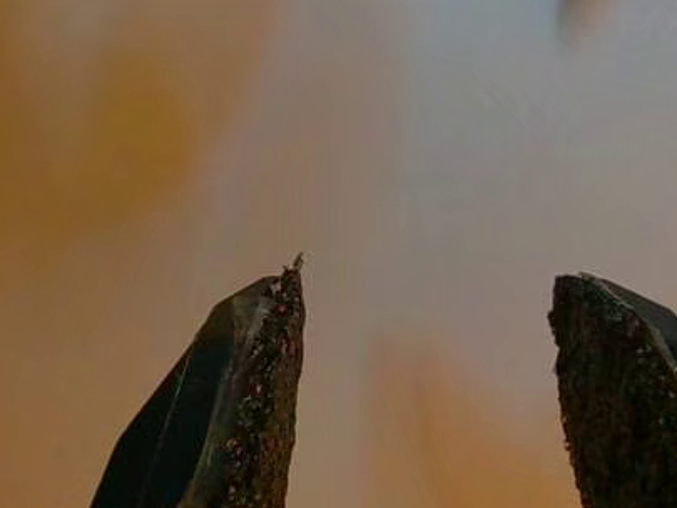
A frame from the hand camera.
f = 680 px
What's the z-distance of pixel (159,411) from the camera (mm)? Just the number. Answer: 77
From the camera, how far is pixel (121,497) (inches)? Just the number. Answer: 2.7
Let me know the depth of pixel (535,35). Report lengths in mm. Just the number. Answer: 161
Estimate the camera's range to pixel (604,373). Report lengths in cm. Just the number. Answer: 8.8
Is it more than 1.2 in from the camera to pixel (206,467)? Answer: yep
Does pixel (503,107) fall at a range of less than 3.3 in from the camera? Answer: nope
